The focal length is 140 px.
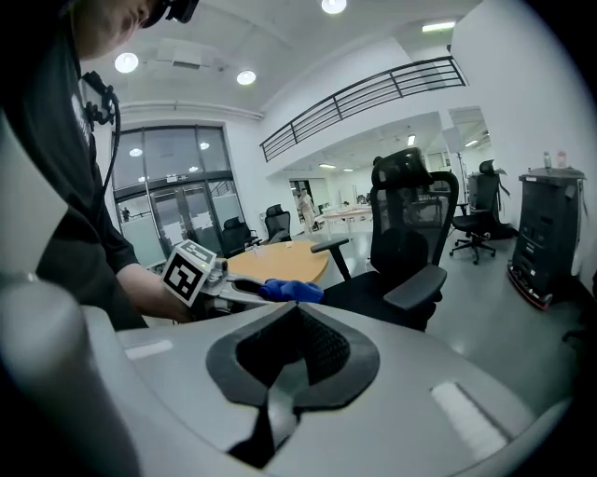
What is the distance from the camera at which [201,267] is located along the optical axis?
0.17 m

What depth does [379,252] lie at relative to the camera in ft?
2.58

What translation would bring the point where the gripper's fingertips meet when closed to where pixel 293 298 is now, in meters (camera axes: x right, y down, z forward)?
(-0.002, 0.049, 0.104)

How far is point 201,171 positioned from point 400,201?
4863mm

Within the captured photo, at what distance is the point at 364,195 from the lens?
260.13 inches

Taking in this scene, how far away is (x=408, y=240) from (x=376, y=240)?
21.8 centimetres

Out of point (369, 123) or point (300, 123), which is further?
point (300, 123)

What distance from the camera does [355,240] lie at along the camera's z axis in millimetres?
3086

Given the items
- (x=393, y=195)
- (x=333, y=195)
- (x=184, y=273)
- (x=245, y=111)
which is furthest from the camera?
(x=333, y=195)

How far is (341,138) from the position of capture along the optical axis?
3016 millimetres

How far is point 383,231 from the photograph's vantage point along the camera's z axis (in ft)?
2.45

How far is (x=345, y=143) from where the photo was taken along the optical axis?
128.56 inches

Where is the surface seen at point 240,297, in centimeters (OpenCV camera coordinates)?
(-8.8, 9.6, 19.2)

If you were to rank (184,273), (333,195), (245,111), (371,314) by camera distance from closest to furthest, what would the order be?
1. (184,273)
2. (371,314)
3. (245,111)
4. (333,195)

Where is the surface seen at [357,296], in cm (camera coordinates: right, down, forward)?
(32.1, 34.2, 69.8)

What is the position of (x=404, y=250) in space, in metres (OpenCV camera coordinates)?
(0.541, 0.083, 0.622)

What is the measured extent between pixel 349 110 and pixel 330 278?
3857 mm

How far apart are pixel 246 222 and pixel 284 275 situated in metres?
4.23

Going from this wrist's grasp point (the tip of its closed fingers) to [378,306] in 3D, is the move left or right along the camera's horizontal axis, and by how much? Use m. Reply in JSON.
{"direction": "right", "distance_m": 0.394}

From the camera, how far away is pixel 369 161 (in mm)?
5471

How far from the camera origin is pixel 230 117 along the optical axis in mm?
3784

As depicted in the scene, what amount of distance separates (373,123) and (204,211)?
4.95 meters

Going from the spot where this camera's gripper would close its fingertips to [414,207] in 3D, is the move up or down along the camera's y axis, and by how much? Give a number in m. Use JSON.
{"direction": "up", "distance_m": 0.179}

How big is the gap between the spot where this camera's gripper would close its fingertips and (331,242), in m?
0.75

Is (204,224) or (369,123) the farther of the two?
(204,224)

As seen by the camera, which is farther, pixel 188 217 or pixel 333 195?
pixel 333 195

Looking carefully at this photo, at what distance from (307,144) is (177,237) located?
14.584 ft
